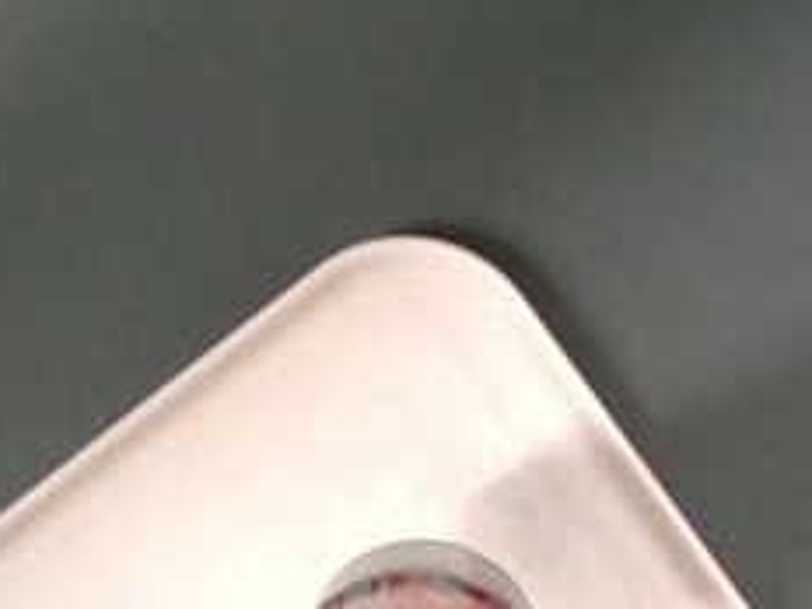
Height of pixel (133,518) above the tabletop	0 millimeters
